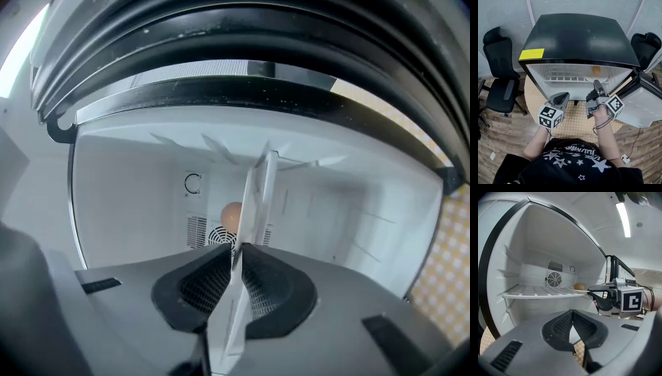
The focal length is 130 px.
The distance from the camera to the spot at pixel (188, 186) is 281 millimeters.
Looking at the spot at pixel (195, 129) and the spot at pixel (226, 297), the one further back is the spot at pixel (226, 297).
Measured from the camera, the farther of the spot at pixel (181, 141) and the spot at pixel (261, 129) is the spot at pixel (181, 141).
The spot at pixel (126, 126) is at a depth of 68 millimeters.
In this image, the depth of the spot at pixel (203, 258) is roughly 80 millimeters.
The direct distance between the spot at pixel (181, 141) and the spot at pixel (126, 126) works out to 44 millimeters.
